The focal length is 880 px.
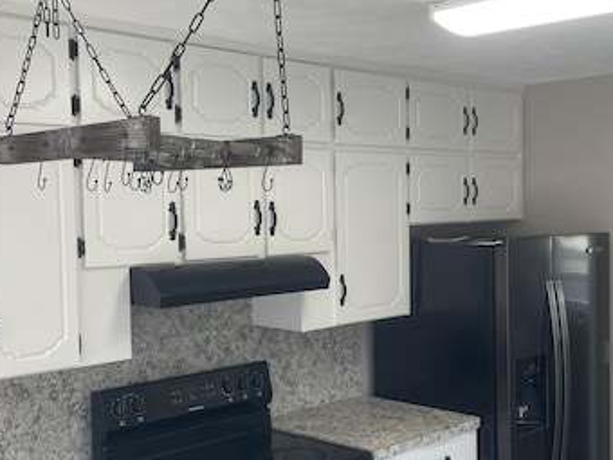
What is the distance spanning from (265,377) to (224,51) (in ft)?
4.33

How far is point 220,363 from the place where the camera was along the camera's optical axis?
3.55 m

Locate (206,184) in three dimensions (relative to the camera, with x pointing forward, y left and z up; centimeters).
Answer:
(312, 35, 16)

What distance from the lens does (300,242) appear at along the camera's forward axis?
3.44 metres

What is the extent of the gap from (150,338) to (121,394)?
0.26 metres

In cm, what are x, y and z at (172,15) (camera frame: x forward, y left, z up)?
(281, 42, 67)

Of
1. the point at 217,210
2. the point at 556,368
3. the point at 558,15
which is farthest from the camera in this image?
the point at 556,368

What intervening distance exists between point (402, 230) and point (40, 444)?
5.64 feet

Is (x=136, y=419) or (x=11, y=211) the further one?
(x=136, y=419)

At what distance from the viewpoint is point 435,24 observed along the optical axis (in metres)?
2.91

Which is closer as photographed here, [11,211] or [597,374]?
[11,211]

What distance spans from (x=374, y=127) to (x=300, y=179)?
51 centimetres

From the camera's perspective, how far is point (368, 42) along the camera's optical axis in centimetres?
329

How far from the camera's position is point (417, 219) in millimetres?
3943

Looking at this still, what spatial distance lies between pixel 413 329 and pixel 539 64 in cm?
129

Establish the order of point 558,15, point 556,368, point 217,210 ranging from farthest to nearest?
point 556,368 → point 217,210 → point 558,15

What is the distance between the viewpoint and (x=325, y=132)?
140 inches

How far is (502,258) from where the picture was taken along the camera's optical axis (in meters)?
3.60

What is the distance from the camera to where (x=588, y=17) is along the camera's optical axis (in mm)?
2728

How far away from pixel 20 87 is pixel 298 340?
5.56ft

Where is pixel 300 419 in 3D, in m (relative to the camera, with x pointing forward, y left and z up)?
(3.72, 0.03, -0.80)

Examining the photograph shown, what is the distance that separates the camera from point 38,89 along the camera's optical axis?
273 centimetres
